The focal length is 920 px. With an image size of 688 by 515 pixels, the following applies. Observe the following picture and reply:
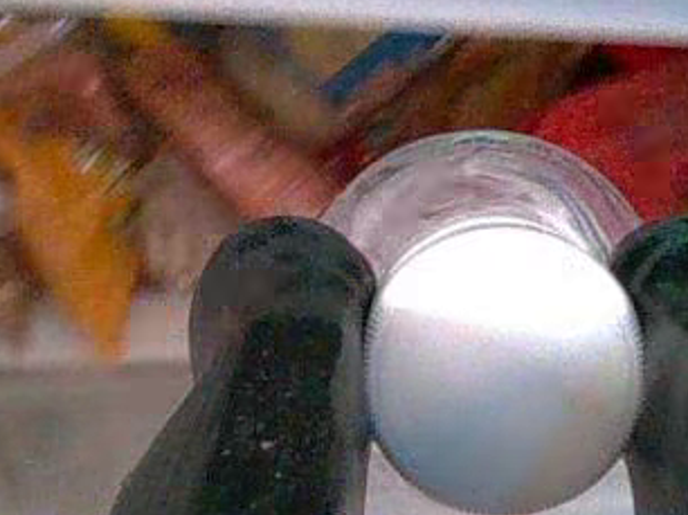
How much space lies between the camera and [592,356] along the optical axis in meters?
0.082

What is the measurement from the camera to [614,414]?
0.082 meters

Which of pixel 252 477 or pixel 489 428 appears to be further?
pixel 489 428

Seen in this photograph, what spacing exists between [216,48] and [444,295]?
352 mm

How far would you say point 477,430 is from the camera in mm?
83

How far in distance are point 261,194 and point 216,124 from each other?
0.118 feet

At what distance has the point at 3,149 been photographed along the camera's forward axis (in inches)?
14.08

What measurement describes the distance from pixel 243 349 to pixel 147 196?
13.37 inches

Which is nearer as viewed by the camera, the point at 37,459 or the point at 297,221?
the point at 297,221

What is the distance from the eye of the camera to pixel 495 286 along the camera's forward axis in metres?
0.084

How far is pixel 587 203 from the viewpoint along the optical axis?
130 millimetres

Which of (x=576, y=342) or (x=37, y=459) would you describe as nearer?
(x=576, y=342)

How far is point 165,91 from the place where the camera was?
40.3cm

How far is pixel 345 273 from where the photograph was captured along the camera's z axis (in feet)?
0.290

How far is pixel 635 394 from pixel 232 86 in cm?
35.1

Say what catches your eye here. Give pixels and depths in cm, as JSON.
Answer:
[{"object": "white cap", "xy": [504, 345], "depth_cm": 8.3}]

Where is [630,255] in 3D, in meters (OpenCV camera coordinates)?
(0.029, 0.000, 0.089)

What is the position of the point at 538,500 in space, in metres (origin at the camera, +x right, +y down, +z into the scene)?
(0.018, 0.022, 0.084)
